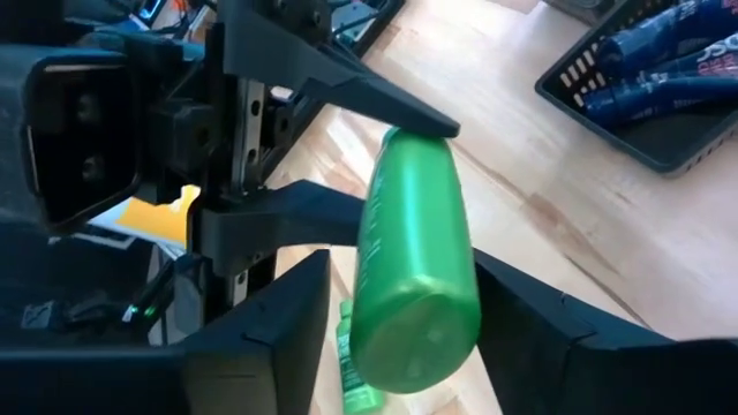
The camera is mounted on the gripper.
Query: Can you tell me which is farther away, the dark blue tube at (698, 22) or the green tube at (416, 321)?
Result: dark blue tube
Query: What would a ruler say the green tube at (416, 321) is, lengthwise? (in cm) No need to be exact. Digits only.
Result: 7
Query: How wide is the green tube at (416, 321) where the fingers would close on it? (in cm) No need to be exact. Digits only.
Result: 3
Query: Now find how far the black basket at (672, 140) is from the dark blue tube at (698, 22). (in cm) No need to be exact. Digits only.
Result: 7
Query: distance camera the black basket at (672, 140)
(in cm) No need to be exact. Digits only.
Result: 25
